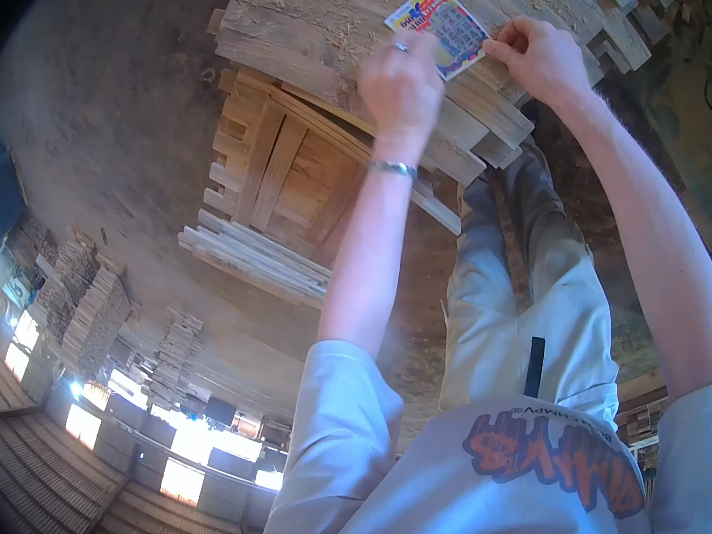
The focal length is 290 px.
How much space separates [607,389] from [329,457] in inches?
16.25

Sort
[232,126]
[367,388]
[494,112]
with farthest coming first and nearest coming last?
1. [232,126]
2. [494,112]
3. [367,388]

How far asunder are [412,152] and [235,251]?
0.52m

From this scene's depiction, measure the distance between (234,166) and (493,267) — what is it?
24.57 inches

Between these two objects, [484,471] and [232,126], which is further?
[232,126]

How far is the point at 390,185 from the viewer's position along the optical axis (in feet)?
0.92

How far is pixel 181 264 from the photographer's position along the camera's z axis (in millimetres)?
2001

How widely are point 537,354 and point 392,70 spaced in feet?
1.41

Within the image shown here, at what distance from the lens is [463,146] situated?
34.2 cm

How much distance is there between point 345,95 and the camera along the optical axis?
323mm

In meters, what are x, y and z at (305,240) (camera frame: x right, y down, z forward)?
(-0.125, -0.065, 0.711)

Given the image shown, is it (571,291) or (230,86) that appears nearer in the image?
(571,291)

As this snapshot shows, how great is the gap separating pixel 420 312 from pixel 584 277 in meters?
1.24

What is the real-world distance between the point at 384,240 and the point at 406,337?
1.68 metres

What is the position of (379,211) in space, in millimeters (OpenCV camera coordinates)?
(22, -54, 281)

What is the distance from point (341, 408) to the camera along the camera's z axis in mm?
223

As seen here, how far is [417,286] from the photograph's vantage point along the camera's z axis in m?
1.50

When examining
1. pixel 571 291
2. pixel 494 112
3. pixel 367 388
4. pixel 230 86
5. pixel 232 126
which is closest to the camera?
pixel 367 388

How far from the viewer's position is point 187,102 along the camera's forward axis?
93.8 centimetres

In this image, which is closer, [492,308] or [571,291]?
[571,291]

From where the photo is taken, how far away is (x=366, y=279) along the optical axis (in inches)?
11.02

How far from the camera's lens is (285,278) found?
26.60 inches

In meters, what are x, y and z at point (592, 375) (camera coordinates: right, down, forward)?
(0.351, 0.162, 0.306)
